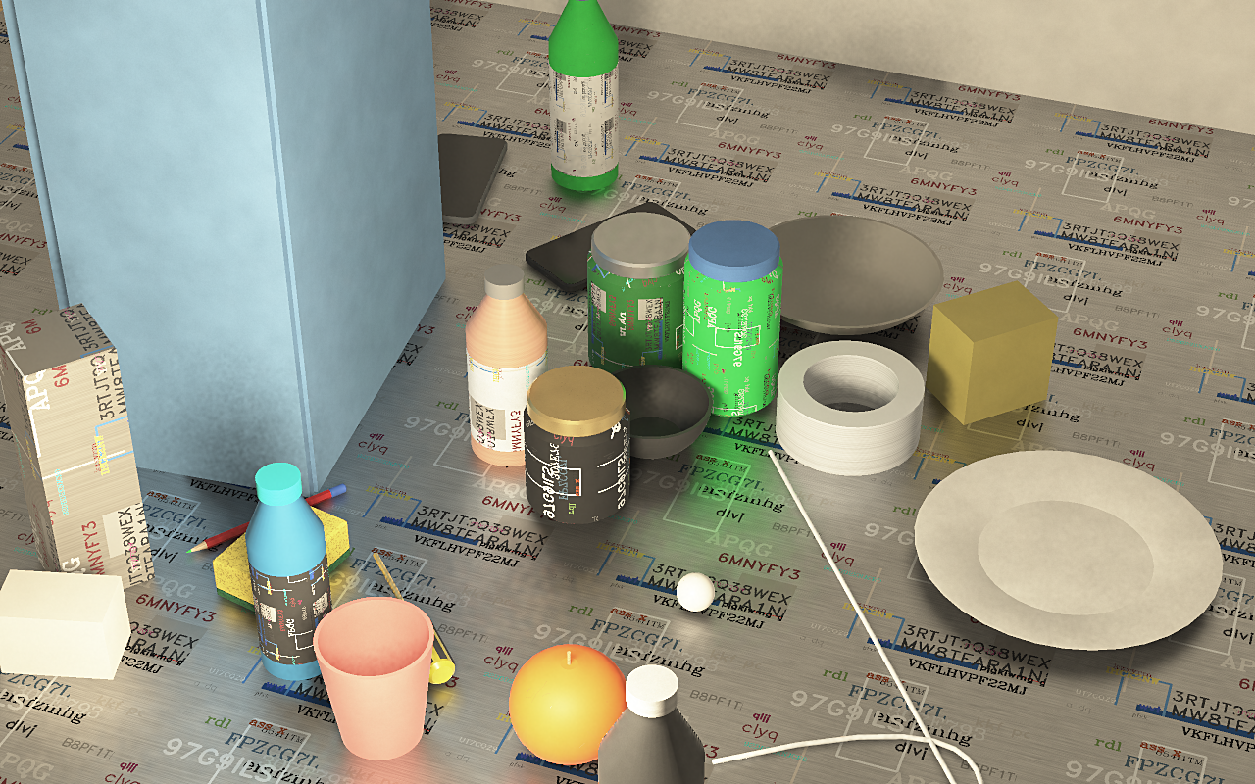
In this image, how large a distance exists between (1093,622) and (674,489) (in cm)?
33.9

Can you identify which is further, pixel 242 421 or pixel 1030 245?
pixel 1030 245

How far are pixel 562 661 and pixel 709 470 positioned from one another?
1.051ft

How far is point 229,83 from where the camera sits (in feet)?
4.868

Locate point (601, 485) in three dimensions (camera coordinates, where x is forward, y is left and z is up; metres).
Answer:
(1.644, 0.020, -0.070)

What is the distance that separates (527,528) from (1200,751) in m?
0.517

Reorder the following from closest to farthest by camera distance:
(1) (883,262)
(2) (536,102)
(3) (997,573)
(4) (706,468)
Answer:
(3) (997,573) → (4) (706,468) → (1) (883,262) → (2) (536,102)

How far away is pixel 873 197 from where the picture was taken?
2047 millimetres

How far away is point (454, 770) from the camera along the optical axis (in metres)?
1.464

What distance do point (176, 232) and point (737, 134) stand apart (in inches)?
28.56

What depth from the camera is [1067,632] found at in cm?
155.5

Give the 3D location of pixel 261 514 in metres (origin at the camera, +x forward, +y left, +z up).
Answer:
(1.462, 0.245, -0.082)

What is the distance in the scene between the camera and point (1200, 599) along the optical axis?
158.0 centimetres

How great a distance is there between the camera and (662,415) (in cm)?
176.8

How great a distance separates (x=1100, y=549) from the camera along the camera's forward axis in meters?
1.640

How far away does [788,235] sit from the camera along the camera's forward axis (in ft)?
6.390

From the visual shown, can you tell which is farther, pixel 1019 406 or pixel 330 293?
pixel 1019 406

